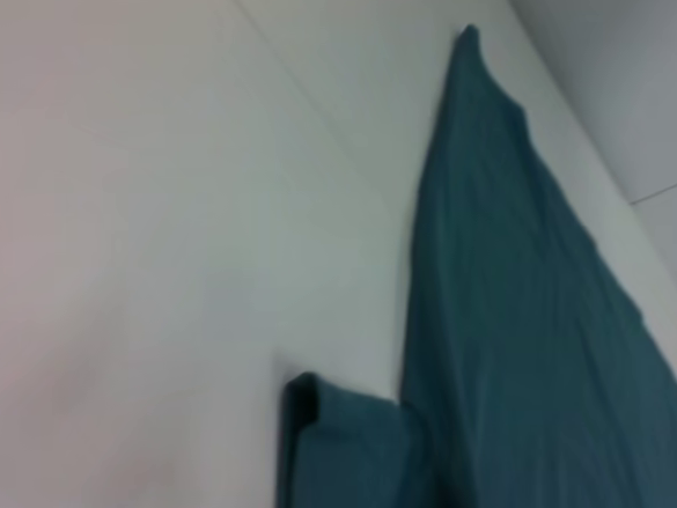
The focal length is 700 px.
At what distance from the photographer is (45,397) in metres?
0.179

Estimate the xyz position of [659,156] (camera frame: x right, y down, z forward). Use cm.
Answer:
(42.4, -12.9, 93.8)

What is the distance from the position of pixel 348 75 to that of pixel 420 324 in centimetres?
15.3

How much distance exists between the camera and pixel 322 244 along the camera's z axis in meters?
0.312

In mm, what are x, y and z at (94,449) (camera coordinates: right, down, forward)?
(-63, 51, 184)

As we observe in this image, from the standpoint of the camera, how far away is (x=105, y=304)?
20.5cm

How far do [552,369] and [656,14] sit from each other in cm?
55.0

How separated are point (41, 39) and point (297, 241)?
0.403 ft

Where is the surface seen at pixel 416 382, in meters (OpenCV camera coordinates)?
(0.035, 0.058, 0.318)

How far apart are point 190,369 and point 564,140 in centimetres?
68.3

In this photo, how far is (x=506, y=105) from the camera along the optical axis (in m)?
0.626

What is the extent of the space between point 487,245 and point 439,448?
0.636ft

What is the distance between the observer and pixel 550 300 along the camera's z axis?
0.530m

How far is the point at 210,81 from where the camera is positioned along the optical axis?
0.947 ft

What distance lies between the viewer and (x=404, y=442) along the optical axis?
0.300 metres

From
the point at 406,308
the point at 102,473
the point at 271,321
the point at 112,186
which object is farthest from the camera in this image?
the point at 406,308

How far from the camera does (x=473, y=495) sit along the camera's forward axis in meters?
0.316

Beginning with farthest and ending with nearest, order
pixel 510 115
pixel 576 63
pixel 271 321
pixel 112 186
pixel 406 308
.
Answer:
1. pixel 576 63
2. pixel 510 115
3. pixel 406 308
4. pixel 271 321
5. pixel 112 186

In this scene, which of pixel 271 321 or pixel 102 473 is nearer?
pixel 102 473

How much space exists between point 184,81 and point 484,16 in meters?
0.526

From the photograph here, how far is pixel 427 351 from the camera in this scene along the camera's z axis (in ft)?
1.108

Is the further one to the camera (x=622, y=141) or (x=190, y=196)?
(x=622, y=141)

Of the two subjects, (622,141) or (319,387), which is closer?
(319,387)
